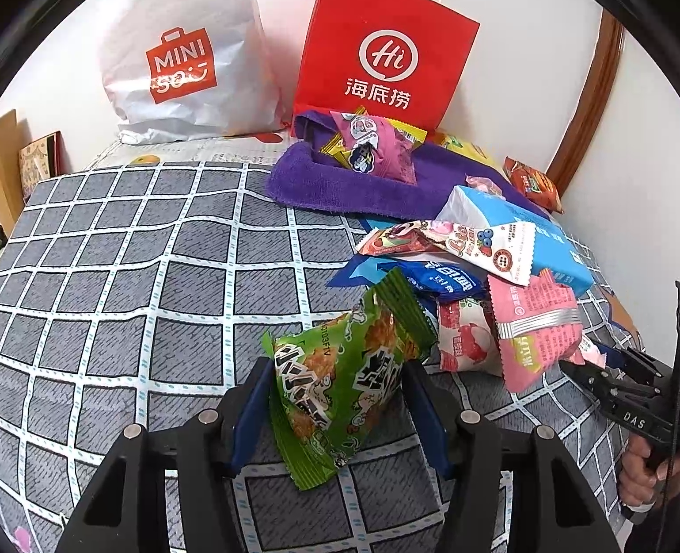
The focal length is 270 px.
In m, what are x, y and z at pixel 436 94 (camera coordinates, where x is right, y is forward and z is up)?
(0.146, 0.330, 0.281)

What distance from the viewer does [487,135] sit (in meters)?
0.488

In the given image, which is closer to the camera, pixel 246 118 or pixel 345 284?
pixel 345 284

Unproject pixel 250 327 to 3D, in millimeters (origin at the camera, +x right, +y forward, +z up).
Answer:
(-47, 136, -26)

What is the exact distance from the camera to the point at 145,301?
0.124 meters

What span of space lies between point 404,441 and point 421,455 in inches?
0.45

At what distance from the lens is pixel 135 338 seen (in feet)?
0.357

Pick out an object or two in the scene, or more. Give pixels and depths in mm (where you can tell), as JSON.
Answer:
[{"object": "grey checked bedcover", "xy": [123, 275], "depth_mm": 132}, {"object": "green snack packet", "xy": [339, 385], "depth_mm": 90}, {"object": "red bag", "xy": [383, 63], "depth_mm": 295}, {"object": "white bag", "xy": [184, 71]}]

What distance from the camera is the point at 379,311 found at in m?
0.098

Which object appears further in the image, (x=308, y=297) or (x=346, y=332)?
(x=308, y=297)

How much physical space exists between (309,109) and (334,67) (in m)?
0.076

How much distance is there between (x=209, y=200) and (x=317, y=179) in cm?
8.8

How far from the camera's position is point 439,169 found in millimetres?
384

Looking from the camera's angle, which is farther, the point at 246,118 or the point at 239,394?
the point at 246,118

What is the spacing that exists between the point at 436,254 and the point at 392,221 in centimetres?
7.7

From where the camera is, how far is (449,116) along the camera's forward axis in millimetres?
451

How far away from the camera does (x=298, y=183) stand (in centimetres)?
20.3

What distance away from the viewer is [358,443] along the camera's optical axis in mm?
92
